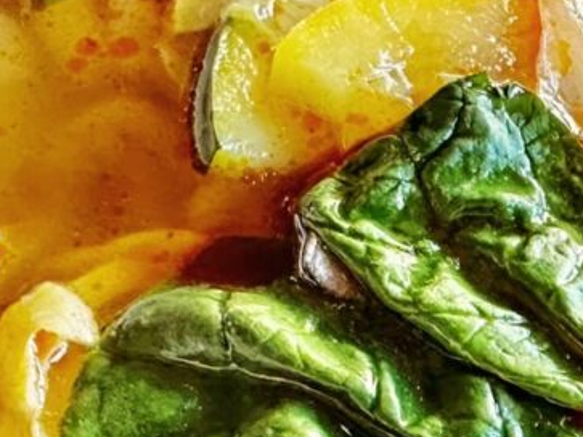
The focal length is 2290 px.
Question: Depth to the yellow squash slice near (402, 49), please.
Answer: Approx. 25.9 centimetres.

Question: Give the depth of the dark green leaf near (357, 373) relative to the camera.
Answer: Approx. 22.3 centimetres.

